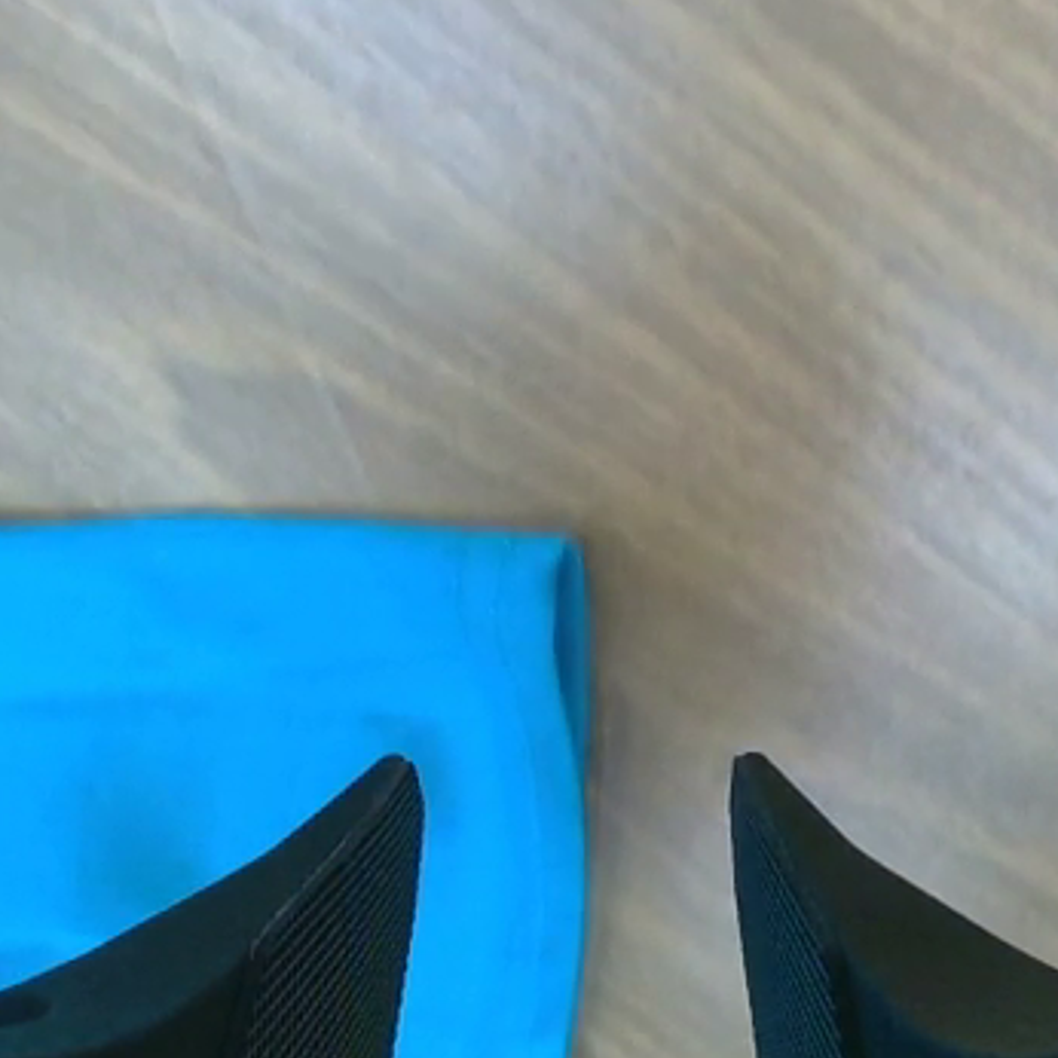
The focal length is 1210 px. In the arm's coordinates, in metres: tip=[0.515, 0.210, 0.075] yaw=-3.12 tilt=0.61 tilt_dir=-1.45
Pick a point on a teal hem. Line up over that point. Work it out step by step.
Teal hem: at (90, 533)
Going straight down, the gripper lands at: (604, 670)
Error right in the picture: about -0.082 m
Error up in the picture: about 0.023 m
Picture right, in the arm's axes = (cos(yaw), sin(yaw)) = (cos(-3.12), sin(-3.12)) = (-1.000, -0.022)
Picture up, in the arm's axes = (-sin(yaw), cos(yaw)) = (0.022, -1.000)
Move = error right * picture right + error up * picture up = -0.082 * (-1.000, -0.022) + 0.023 * (0.022, -1.000) = (0.083, -0.021) m
Target = tip + move = (0.515, 0.210) + (0.083, -0.021) = (0.598, 0.189) m
Length of the move = sqrt(0.083^2 + (-0.021)^2) = 0.086 m
Lined up already (within 0.02 m)? 0.086 >= 0.02, so no
